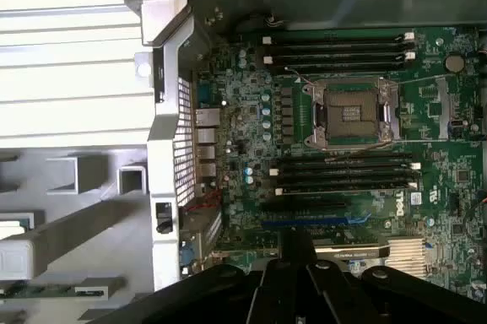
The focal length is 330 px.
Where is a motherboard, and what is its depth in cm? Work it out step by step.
Pixel: (346, 132)
Edges: (202, 168), (482, 163)
Size in the image = sqrt((482 - 202)^2 + (168 - 163)^2) = 280 px
Physical size ≈ 30.3 cm
Depth = focal length * physical size / size in the image = 330 * 30.3 / 280 = 35.7 cm
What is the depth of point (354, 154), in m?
0.358
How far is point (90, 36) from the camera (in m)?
0.372
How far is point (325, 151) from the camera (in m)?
0.358
